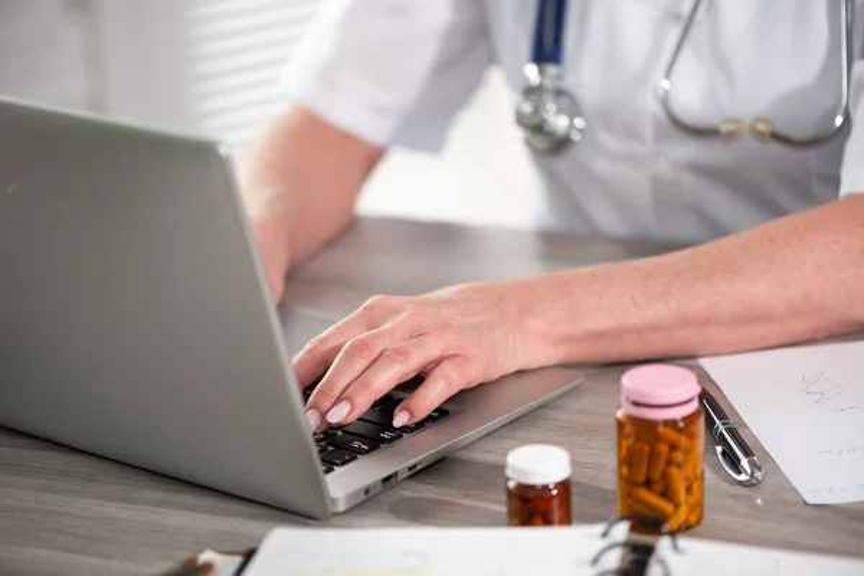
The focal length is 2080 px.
What's the distance to the white bottle cap @ (537, 464) from the camera position in inches? Return JSON.
Answer:
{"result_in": 44.9}
Tell me the distance from the viewpoint to the pink bottle cap @ (660, 392). Give it in inches. Return JSON.
Answer:
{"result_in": 44.9}
Does the spot at (461, 444) lie beyond 30in of the camera? Return JSON.
Answer:
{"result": true}
Can you see whether the pill bottle @ (660, 447) or the spot at (653, 314) is farther from the camera? Return JSON.
Answer:
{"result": "spot at (653, 314)"}
From this vantage point, how far off is the spot at (424, 467) in inches? Return JSON.
Answer:
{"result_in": 49.9}
Estimate the distance that separates the spot at (461, 444) and the white bottle cap @ (537, 464). Give it in inches. Return JSON.
Answer:
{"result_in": 6.2}
How far away from the viewer does the spot at (160, 254) sit in inches? Return JSON.
Answer:
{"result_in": 45.0}
Based on this photo, what's the distance between the pink bottle cap @ (660, 392) and the pill bottle @ (660, 447) in inches? Return JSON.
Answer:
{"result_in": 1.4}
